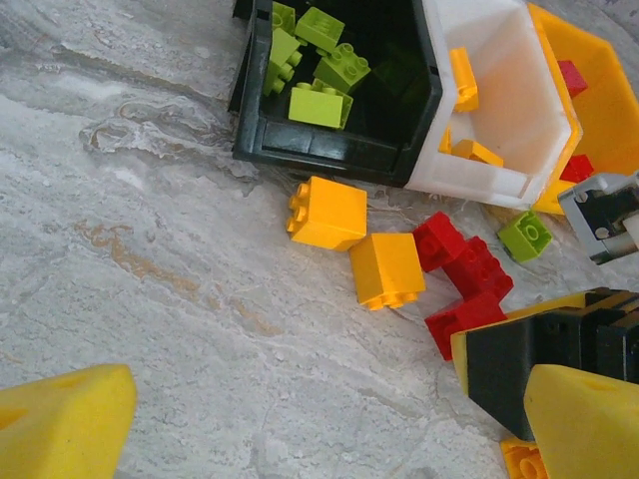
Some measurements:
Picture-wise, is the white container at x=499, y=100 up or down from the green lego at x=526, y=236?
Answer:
Up
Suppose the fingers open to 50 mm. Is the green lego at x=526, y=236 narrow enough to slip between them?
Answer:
Yes
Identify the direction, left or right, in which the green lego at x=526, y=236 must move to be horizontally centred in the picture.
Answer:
Left
